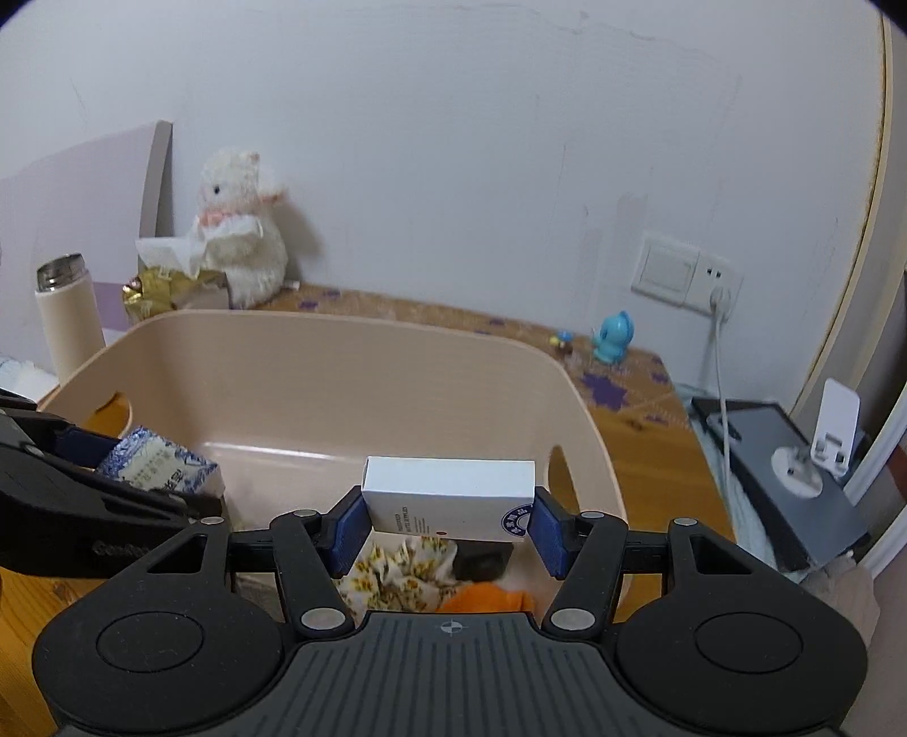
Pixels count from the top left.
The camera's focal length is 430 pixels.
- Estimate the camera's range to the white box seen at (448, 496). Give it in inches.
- 4.9 in
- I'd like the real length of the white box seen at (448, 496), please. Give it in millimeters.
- 52 mm
